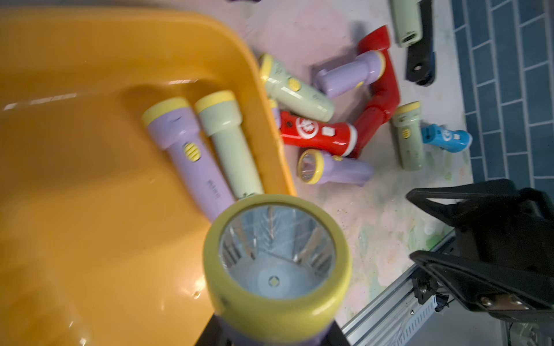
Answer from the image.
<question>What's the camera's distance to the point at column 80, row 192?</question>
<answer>18.3 cm</answer>
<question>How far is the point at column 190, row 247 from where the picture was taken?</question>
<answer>22.5 cm</answer>
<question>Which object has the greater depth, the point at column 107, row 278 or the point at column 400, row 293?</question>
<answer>The point at column 400, row 293</answer>
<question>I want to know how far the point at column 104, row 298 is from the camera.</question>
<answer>19.0 cm</answer>
